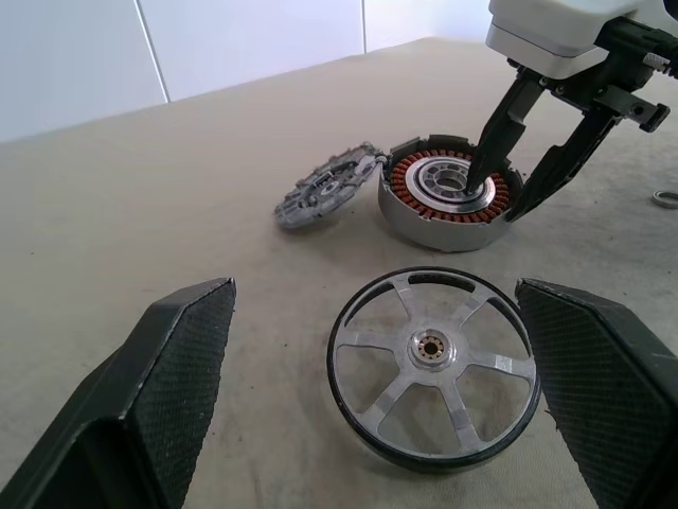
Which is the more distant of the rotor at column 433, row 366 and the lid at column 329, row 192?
The lid.
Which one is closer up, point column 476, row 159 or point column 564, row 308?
Point column 564, row 308.
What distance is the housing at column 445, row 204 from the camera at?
266 mm.
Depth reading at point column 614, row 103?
196 mm.
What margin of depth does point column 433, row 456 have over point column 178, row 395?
83 mm.
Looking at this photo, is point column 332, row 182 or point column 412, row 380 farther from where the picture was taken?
Point column 332, row 182.
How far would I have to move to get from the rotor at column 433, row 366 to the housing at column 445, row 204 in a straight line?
125 mm.
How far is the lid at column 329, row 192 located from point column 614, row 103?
164 mm.
